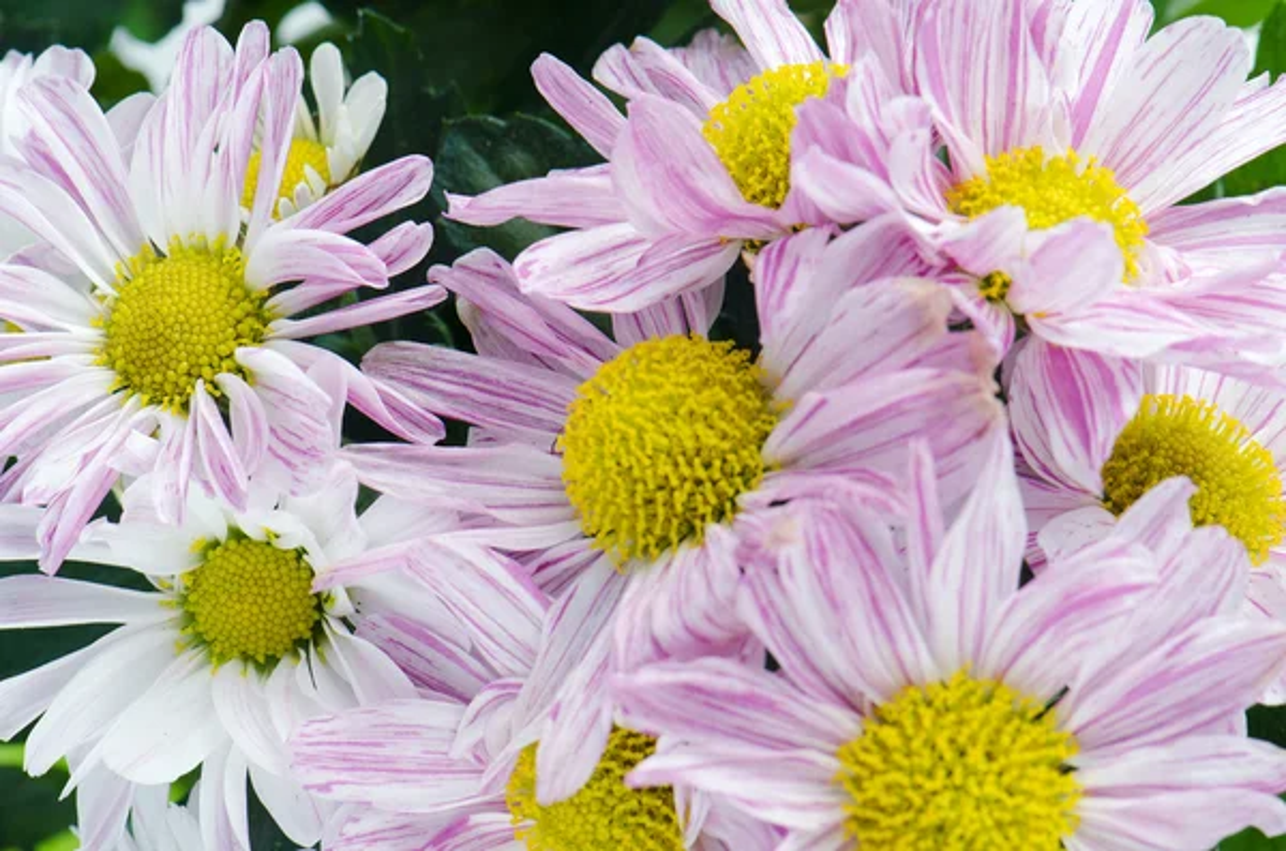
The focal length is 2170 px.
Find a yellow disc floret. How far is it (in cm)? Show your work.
Pixel: (665, 444)
Opposite edges: (592, 536), (738, 350)
Size in pixels = √((738 − 592)² + (536 − 350)²) = 236 px
Actual size ≈ 1.9 cm
Distance = focal length × actual size / size in pixels = 2170 × 1.9 / 236 = 17.5 cm
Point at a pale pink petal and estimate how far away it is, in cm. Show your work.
Pixel: (976, 560)
Opposite edges: (946, 669), (1008, 438)
Size in pixels = √((1008 − 946)² + (669 − 438)²) = 239 px
Actual size ≈ 1.8 cm
Distance = focal length × actual size / size in pixels = 2170 × 1.8 / 239 = 16.3 cm
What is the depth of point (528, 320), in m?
0.190
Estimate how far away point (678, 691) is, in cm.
15.9
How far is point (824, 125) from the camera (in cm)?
16.3
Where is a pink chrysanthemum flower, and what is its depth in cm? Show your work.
Pixel: (680, 421)
Opposite edges: (365, 479), (989, 363)
Size in pixels = √((989 − 365)² + (479 − 363)²) = 635 px
Actual size ≈ 5.2 cm
Distance = focal length × actual size / size in pixels = 2170 × 5.2 / 635 = 17.8 cm
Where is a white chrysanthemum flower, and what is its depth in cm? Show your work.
Pixel: (326, 133)
Opposite edges: (279, 217), (371, 71)
Size in pixels = √((371 − 279)² + (217 − 71)²) = 173 px
Actual size ≈ 1.9 cm
Distance = focal length × actual size / size in pixels = 2170 × 1.9 / 173 = 23.8 cm
